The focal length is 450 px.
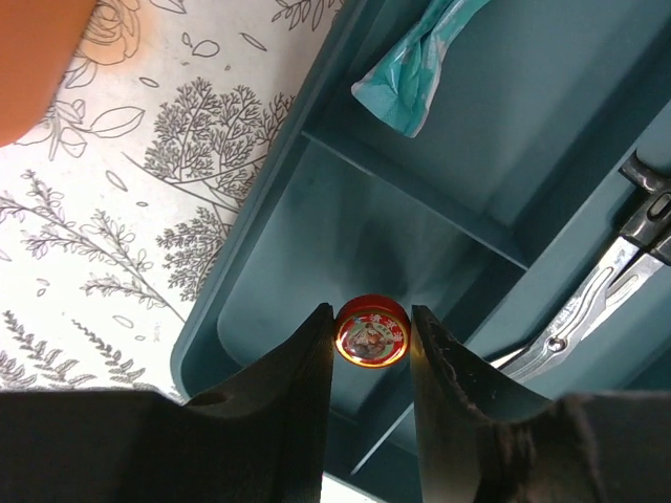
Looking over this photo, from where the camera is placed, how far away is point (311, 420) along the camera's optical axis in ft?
0.286

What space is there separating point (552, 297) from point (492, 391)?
0.301 feet

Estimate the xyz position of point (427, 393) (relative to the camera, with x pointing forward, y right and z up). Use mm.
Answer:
(90, 19, -29)

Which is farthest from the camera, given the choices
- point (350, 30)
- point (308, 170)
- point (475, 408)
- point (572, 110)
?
point (308, 170)

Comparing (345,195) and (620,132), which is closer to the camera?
(620,132)

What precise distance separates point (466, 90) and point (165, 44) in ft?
0.300

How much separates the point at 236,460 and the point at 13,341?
0.199 meters

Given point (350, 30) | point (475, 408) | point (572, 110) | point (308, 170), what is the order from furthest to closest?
point (308, 170)
point (572, 110)
point (350, 30)
point (475, 408)

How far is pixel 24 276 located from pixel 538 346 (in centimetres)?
20.0

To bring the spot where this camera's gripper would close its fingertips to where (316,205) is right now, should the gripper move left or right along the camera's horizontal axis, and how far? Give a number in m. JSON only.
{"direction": "left", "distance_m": 0.019}

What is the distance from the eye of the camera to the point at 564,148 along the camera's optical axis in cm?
13.2

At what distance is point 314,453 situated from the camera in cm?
8.8

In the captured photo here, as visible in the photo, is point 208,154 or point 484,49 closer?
point 484,49

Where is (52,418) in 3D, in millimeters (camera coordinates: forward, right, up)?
(34, -20, -12)

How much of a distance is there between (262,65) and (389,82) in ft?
0.133

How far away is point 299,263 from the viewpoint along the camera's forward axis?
6.44 inches

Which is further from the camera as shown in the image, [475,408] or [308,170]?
[308,170]

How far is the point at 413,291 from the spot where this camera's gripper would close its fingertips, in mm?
20

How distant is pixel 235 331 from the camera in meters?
0.180

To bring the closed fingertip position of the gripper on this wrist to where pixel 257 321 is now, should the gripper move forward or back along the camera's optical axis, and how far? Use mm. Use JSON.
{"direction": "forward", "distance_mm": 28}

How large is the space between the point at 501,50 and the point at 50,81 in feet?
0.439

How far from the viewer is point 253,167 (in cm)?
15.3

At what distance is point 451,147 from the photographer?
0.137 metres

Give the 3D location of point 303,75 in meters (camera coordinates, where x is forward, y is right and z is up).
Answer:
(0.139, -0.009, 0.053)

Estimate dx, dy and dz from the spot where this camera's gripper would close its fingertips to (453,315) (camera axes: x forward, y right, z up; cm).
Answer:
(1.0, 3.0, -0.3)

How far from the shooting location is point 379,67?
124 millimetres

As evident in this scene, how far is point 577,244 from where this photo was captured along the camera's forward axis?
0.469 feet
